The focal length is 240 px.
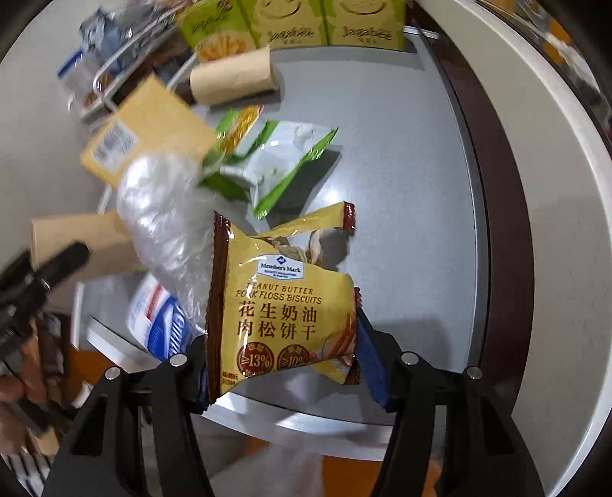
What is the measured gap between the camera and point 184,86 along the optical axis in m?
0.209

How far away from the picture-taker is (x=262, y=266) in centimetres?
8.7

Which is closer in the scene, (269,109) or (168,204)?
(168,204)

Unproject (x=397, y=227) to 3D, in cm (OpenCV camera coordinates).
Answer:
(6.4, -1.9, 13.6)

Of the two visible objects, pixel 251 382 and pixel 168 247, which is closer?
pixel 168 247

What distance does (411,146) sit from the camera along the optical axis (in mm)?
147

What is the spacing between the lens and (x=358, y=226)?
0.142 metres

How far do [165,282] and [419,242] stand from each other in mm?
146

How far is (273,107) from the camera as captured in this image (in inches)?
7.36

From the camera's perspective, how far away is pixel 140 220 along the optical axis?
0.316 ft

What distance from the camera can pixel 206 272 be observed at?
104 millimetres

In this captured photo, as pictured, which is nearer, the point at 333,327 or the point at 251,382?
the point at 333,327

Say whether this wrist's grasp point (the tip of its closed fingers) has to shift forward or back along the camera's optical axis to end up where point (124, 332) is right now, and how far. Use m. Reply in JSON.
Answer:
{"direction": "forward", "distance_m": 0.034}

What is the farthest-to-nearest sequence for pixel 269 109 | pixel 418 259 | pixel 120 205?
pixel 269 109
pixel 418 259
pixel 120 205

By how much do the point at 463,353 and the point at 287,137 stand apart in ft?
0.594

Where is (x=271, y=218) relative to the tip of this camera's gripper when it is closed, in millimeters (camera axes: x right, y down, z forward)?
(-17, -63, 26)

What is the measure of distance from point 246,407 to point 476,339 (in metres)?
0.151

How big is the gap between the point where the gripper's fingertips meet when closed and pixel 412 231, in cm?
9.0

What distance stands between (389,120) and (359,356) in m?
0.175

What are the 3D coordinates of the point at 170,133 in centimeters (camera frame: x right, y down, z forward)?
(-8.6, -8.5, 12.9)

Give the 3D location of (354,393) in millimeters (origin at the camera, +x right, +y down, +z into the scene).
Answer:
(34, 79, 118)

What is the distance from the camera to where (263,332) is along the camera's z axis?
0.077 m

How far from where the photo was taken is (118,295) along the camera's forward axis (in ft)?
0.572

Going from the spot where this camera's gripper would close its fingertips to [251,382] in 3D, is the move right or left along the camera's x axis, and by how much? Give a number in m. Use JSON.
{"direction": "left", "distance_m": 0.028}

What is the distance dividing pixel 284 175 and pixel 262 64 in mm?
132

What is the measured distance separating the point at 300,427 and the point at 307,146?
0.591ft

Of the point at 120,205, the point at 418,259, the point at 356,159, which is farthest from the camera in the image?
the point at 356,159
